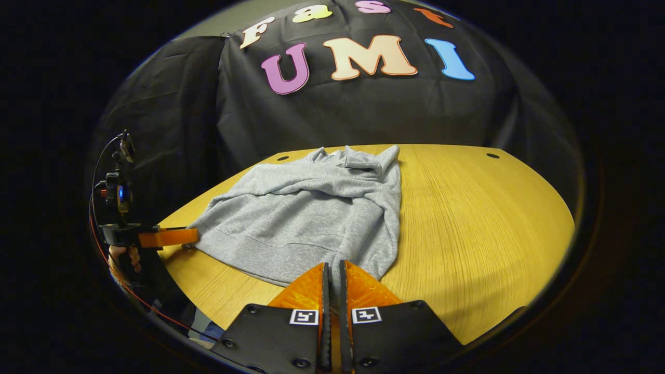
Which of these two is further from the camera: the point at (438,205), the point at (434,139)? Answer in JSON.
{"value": "point at (434,139)"}

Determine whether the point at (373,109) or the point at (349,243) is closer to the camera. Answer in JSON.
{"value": "point at (349,243)"}

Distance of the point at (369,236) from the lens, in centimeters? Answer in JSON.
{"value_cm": 19.6}

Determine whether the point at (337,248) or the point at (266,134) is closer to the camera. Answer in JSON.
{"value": "point at (337,248)"}

